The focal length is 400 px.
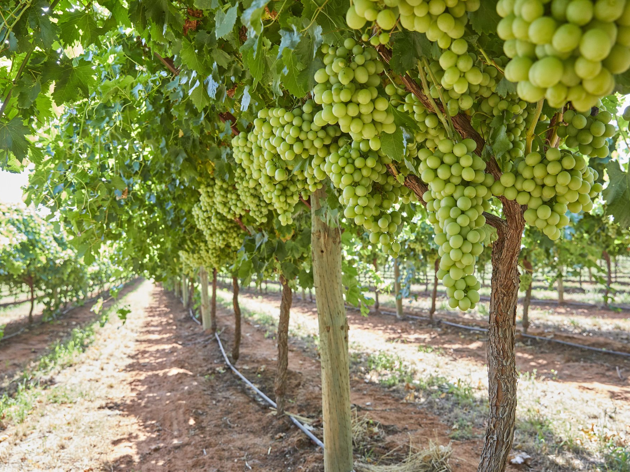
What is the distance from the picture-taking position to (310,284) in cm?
370

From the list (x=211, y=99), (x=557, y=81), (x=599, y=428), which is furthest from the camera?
(x=599, y=428)

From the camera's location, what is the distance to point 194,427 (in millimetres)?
5339

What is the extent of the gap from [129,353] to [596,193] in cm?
1184

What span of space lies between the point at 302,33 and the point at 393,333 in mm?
11479

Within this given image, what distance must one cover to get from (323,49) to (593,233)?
11460 mm

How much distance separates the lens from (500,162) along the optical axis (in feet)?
3.80

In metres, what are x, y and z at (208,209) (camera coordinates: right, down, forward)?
(-1.03, -0.26, 4.00)

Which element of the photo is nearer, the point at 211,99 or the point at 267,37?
the point at 267,37

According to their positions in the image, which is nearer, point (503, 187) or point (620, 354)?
point (503, 187)

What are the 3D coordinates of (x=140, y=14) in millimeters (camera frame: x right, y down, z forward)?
(-765, -974, 1802)

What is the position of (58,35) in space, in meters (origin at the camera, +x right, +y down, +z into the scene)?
(-1.34, -1.05, 2.17)

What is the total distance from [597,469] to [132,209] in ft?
18.8

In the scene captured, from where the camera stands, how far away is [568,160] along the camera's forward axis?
0.97 meters

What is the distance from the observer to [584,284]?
77.2 ft

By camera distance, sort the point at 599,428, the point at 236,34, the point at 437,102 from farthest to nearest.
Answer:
the point at 599,428 → the point at 236,34 → the point at 437,102

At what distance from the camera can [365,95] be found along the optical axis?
1030 mm

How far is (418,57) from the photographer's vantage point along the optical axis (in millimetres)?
1049

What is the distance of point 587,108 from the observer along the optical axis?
1.88ft

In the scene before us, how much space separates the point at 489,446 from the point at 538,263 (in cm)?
1132

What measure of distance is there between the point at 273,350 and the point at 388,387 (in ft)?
11.4

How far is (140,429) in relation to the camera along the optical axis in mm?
5704

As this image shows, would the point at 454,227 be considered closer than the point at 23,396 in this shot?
Yes
